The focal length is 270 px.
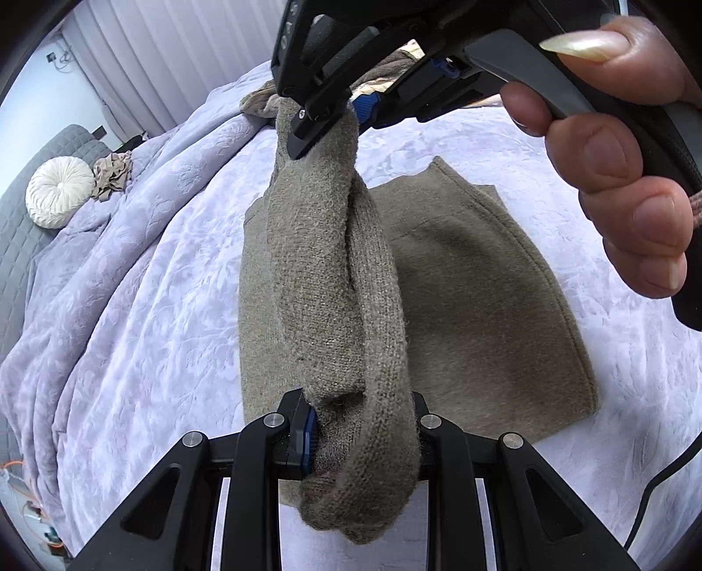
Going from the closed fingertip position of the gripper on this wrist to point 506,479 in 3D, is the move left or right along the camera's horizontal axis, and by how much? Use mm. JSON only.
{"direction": "right", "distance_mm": 41}

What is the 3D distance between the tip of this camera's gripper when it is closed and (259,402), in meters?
0.099

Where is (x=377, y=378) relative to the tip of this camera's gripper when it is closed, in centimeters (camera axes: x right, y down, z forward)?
(0.8, -1.2, -5.4)

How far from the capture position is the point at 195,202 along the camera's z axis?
415 mm

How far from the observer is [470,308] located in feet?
0.629

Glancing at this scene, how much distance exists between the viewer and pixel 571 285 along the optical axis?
19.2 cm

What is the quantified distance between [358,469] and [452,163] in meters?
0.330

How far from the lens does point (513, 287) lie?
18.6cm

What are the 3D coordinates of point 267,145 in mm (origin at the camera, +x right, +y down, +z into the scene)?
(-158, -286, 429)

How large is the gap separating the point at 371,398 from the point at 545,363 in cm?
16.0

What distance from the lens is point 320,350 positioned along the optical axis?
0.290 feet

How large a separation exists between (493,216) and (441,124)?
0.209 metres

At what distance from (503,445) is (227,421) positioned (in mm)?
230

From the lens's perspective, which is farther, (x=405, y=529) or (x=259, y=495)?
(x=405, y=529)

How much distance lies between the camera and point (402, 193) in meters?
0.276

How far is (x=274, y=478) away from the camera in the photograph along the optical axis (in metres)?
0.060

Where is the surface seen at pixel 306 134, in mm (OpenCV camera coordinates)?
(-22, -79, 111)

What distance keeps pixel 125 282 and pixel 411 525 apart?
1.666ft

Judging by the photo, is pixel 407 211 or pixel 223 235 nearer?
pixel 407 211

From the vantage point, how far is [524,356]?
16.4 cm

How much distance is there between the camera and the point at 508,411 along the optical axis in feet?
0.497

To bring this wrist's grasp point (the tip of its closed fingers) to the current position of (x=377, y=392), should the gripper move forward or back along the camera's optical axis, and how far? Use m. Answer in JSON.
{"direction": "back", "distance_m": 0.056}

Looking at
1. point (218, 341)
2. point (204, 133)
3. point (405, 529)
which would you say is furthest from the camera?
point (204, 133)

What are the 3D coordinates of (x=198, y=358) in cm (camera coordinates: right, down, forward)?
(-16.6, 6.3, 25.3)

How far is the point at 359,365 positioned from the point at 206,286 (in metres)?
0.279

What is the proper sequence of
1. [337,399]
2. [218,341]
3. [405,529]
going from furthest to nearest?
[218,341] → [405,529] → [337,399]

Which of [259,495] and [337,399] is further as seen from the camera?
[337,399]
